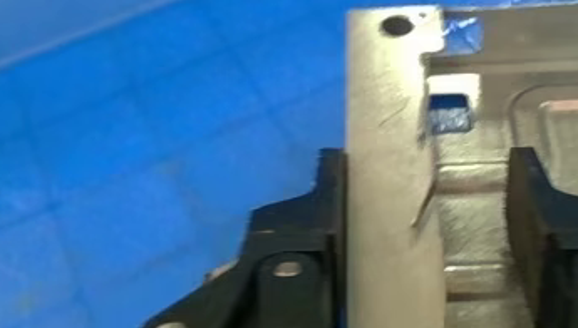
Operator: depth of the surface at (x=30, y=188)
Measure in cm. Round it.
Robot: The depth is 26 cm.
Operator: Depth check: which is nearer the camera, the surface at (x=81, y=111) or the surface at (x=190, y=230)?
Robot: the surface at (x=190, y=230)
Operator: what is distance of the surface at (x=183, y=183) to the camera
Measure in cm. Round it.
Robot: Around 25 cm.
